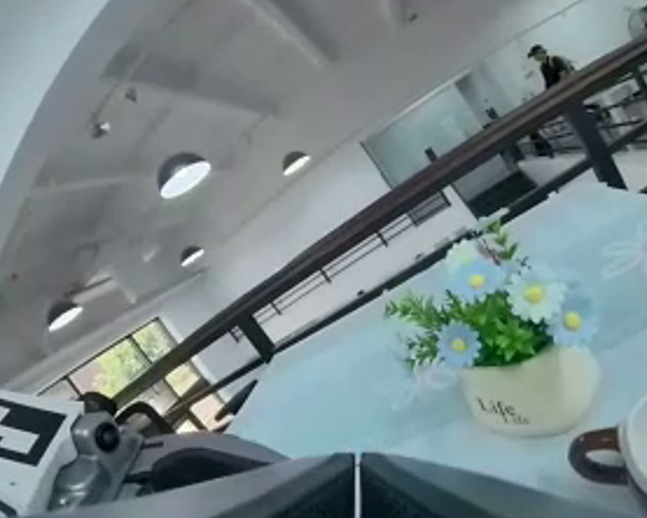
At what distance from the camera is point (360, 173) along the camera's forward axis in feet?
18.645

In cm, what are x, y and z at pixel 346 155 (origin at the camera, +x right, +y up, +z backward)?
(36.7, 169.8, -562.7)

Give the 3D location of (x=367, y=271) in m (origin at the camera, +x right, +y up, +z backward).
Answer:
(0.702, -0.204, -5.548)

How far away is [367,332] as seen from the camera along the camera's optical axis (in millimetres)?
820

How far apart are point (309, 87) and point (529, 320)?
587.7cm

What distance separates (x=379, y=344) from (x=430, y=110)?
17.724 ft

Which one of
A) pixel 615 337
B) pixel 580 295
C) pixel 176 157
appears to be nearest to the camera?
pixel 580 295

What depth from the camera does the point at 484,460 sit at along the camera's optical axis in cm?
28.1

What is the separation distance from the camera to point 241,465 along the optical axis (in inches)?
7.43

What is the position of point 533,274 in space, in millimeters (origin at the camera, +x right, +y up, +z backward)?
(132, -9, -200)

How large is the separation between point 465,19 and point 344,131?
2.627 meters

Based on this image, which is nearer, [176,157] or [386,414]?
[386,414]

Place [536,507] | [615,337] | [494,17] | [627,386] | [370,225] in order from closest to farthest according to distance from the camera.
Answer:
[536,507] < [627,386] < [615,337] < [370,225] < [494,17]

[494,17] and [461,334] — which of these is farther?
[494,17]

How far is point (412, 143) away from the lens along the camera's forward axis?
5.458 metres

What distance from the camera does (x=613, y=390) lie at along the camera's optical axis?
9.63 inches

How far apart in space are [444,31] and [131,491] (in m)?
6.170

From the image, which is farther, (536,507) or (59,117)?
(59,117)

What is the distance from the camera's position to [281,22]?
369.9 cm

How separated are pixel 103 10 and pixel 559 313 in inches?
67.46

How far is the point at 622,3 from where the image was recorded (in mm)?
3876

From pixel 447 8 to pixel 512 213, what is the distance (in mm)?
5367

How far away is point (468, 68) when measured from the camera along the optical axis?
16.012 ft
